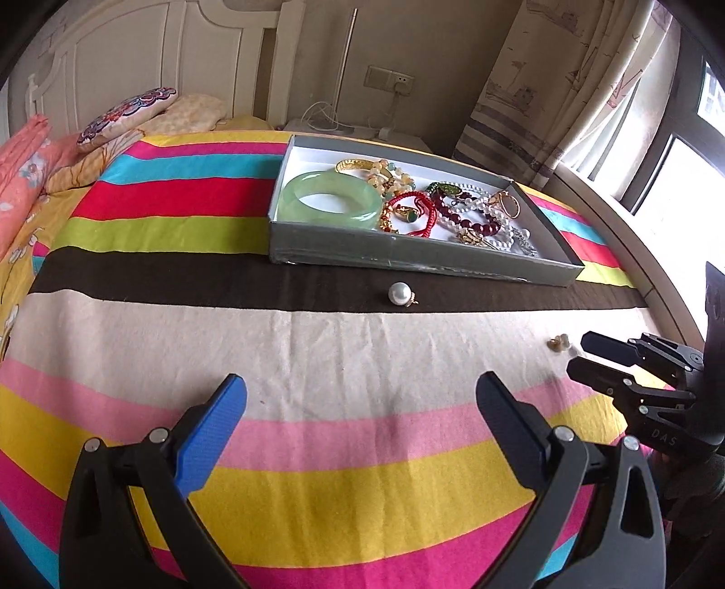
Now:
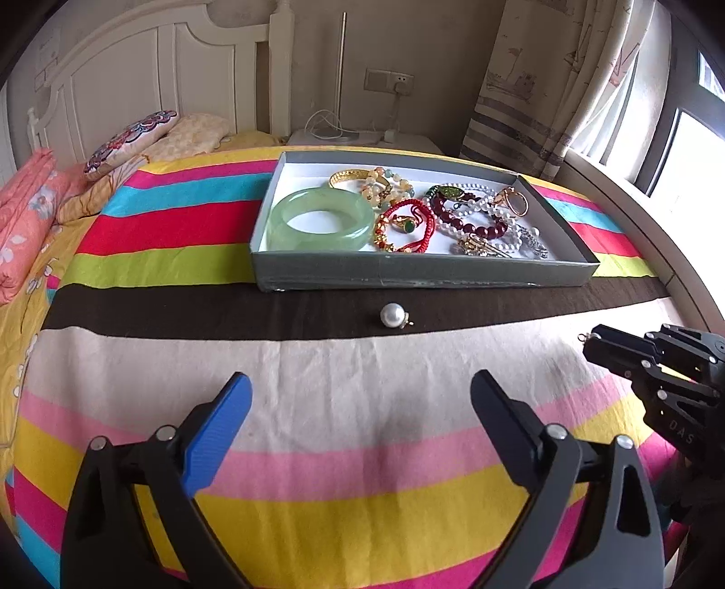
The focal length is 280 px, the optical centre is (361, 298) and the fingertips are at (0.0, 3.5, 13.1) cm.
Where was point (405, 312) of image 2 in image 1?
[411, 291]
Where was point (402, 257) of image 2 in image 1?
[409, 240]
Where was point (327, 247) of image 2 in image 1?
[339, 226]
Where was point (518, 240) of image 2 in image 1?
[510, 239]
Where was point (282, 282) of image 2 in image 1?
[295, 255]
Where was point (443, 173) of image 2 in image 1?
[443, 171]
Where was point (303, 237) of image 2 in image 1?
[315, 214]
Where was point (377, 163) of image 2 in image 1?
[381, 155]
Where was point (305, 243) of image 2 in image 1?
[318, 220]
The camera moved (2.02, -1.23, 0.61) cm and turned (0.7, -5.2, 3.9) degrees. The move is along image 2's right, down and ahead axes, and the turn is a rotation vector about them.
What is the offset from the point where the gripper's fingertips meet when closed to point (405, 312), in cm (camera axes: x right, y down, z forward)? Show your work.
In image 1: (411, 291)
Lens distortion: small
Corrected for the turn = (411, 291) rotated by (-0.7, 5.2, -3.9) degrees = (437, 290)
Parallax in x = 437 − 405 = 32 px
Pixels from centre = 437 − 361 = 76 px
Depth = (focal length × move right − pixels from centre × move ahead) / parallax = (280 × 2.02 − 76 × 0.61) / 32 = (565.6 − 46.36) / 32 = 519.24 / 32 = 16.2 cm
Right of the camera = (x − centre x) × depth / focal length = (405 − 361) × 16.2 / 280 = 2.5 cm
Down from the camera = (y − centre y) × depth / focal length = (312 − 298) × 16.2 / 280 = 0.8 cm
From the fingertips = (right, down, depth) − fingertips = (2.5, 0.8, 16.2) − (0.0, 3.5, 13.1) = (2.5, -2.7, 3.1) cm
Between the fingers? no
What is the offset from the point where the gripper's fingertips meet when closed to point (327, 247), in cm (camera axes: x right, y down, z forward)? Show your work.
In image 1: (339, 226)
Lens distortion: small
Corrected for the turn = (339, 226) rotated by (-0.7, 5.2, -3.9) degrees = (360, 231)
Parallax in x = 360 − 327 = 33 px
Pixels from centre = 360 − 361 = -1 px
Depth = (focal length × move right − pixels from centre × move ahead) / parallax = (280 × 2.02 − (-1) × 0.61) / 33 = (565.6 − (-0.61)) / 33 = 566.21 / 33 = 17.2 cm
Right of the camera = (x − centre x) × depth / focal length = (327 − 361) × 17.2 / 280 = -2.1 cm
Down from the camera = (y − centre y) × depth / focal length = (247 − 298) × 17.2 / 280 = -3.1 cm
From the fingertips = (right, down, depth) − fingertips = (-2.1, -3.1, 17.2) − (0.0, 3.5, 13.1) = (-2.1, -6.6, 4.1) cm
Between the fingers? no
